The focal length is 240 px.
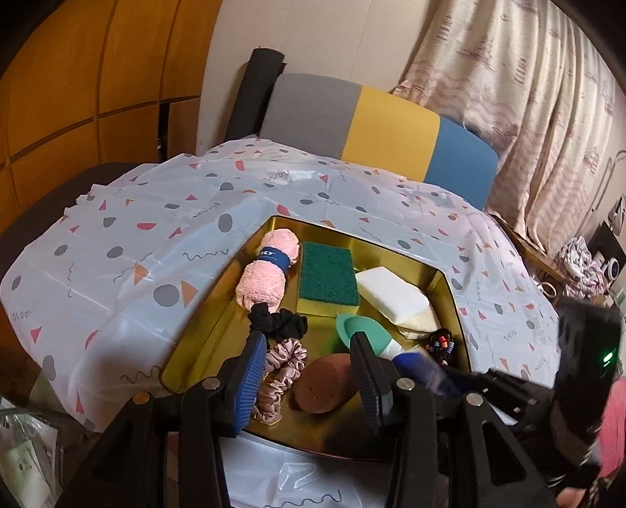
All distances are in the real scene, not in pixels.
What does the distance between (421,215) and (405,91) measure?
2.522ft

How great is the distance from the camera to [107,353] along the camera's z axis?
160mm

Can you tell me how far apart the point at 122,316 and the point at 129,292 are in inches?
1.73

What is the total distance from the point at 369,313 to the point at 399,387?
0.237m

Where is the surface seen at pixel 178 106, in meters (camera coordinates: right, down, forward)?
(-0.669, -0.767, 0.925)

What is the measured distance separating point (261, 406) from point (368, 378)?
12.9 centimetres

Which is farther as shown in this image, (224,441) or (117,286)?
(117,286)

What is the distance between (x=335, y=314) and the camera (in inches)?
10.53

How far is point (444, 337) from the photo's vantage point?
0.790 feet

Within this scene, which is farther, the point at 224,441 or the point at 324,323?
the point at 324,323

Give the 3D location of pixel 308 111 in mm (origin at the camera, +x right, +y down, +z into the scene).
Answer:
(-17, -617, 920)

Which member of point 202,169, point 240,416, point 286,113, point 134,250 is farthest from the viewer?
point 286,113

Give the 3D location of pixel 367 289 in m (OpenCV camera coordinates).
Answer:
(0.067, 0.043, 0.288)

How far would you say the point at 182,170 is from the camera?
503mm

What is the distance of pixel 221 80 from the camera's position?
1058mm

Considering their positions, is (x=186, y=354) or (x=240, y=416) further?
(x=186, y=354)

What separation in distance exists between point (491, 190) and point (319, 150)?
3.363ft

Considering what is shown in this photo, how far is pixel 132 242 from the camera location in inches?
11.84

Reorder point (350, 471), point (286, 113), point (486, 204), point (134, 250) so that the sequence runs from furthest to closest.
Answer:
1. point (486, 204)
2. point (286, 113)
3. point (134, 250)
4. point (350, 471)

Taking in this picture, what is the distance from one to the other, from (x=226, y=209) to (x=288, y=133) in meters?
0.735

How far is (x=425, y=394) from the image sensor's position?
0.065 m

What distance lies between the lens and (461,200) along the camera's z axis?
80.2cm

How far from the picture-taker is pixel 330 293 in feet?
0.872
